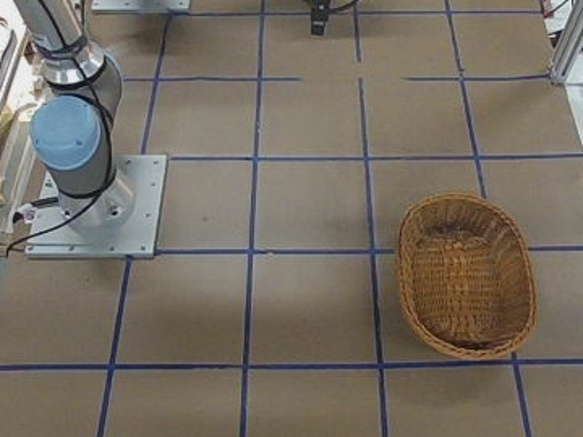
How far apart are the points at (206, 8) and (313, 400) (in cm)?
109.0
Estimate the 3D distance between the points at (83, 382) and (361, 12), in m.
1.14
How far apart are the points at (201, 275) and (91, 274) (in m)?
0.21
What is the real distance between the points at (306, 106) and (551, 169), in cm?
55.9
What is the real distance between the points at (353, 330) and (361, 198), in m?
0.31
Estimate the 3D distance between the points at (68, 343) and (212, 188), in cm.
42.6
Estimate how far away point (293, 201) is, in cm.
124.8
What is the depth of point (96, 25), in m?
1.52
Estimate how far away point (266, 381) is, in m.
1.05
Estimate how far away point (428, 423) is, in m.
1.01
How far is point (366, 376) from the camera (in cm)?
105.3
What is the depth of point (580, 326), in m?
1.09
